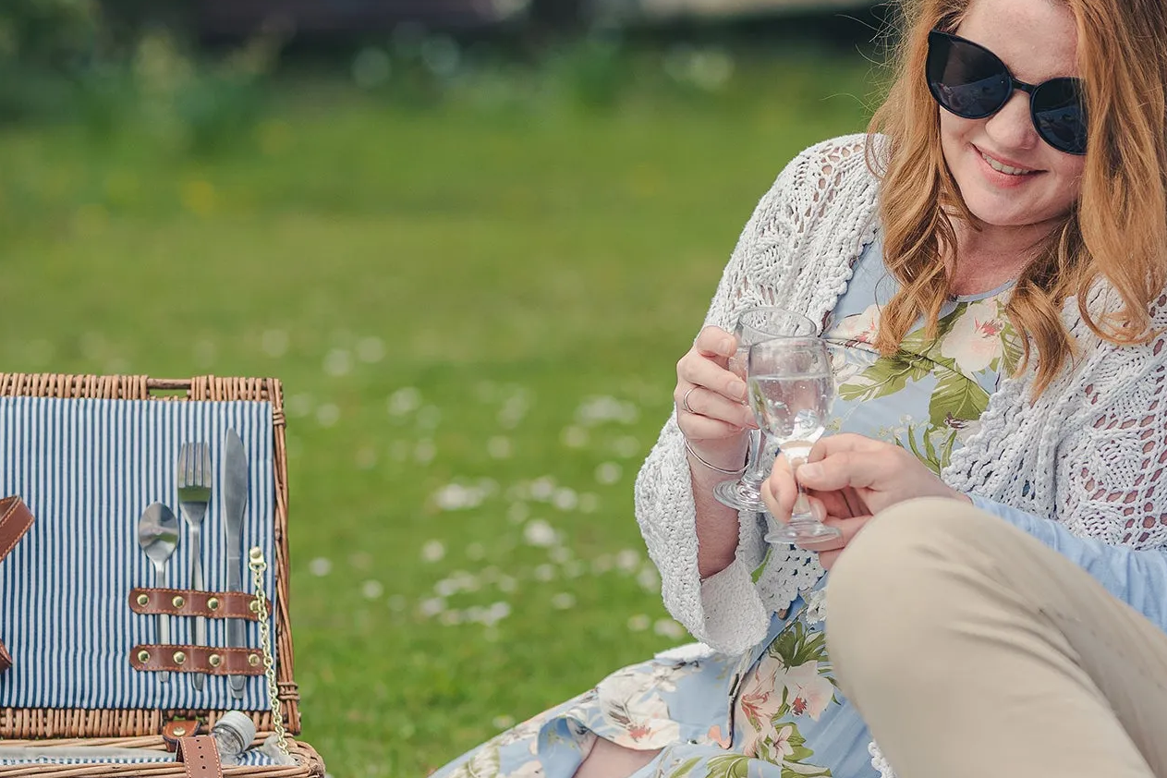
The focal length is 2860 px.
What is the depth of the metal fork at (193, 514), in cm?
399.8
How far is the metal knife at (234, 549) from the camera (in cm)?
403.5
